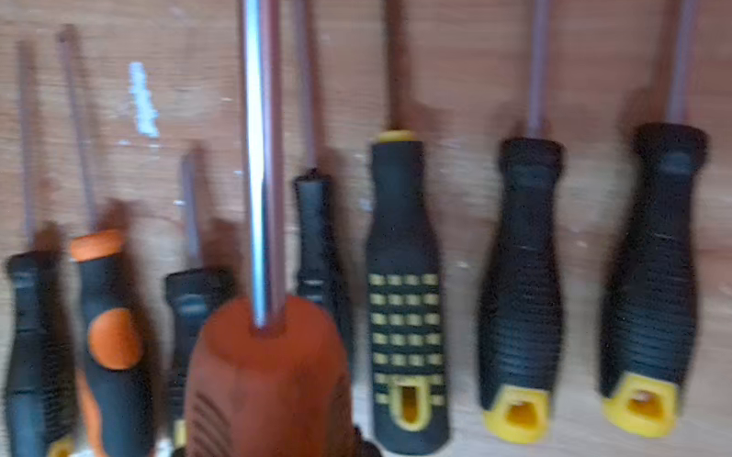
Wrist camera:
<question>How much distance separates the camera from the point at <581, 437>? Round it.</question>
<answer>23 cm</answer>
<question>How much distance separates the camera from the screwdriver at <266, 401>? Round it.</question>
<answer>8 cm</answer>
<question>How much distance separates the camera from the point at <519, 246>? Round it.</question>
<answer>20 cm</answer>
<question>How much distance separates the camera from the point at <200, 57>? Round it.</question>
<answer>22 cm</answer>
